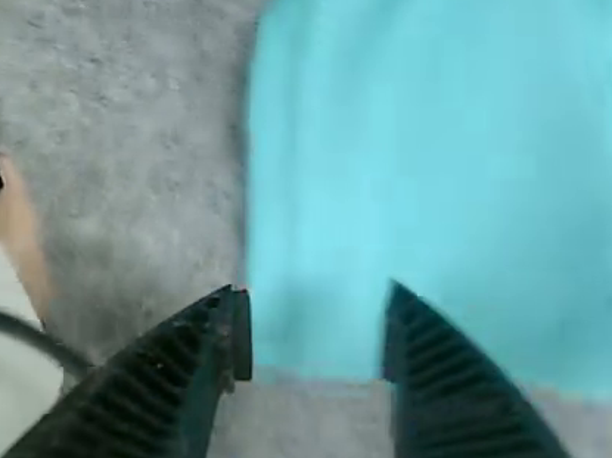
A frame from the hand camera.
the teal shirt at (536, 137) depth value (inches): 6
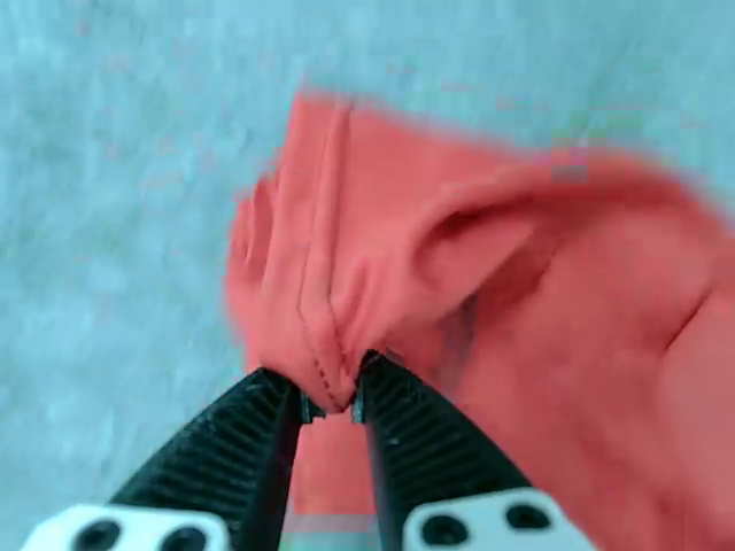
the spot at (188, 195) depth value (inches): 7
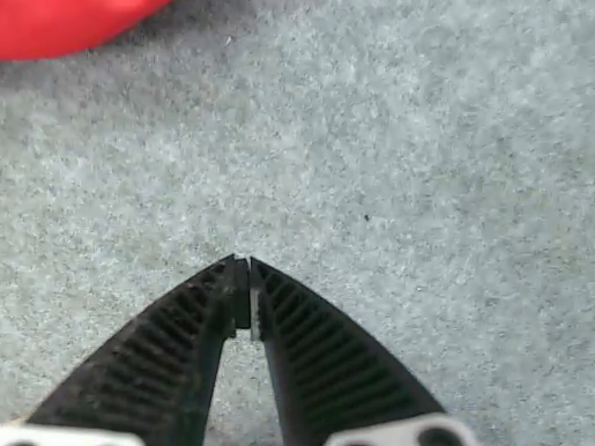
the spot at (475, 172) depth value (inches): 10
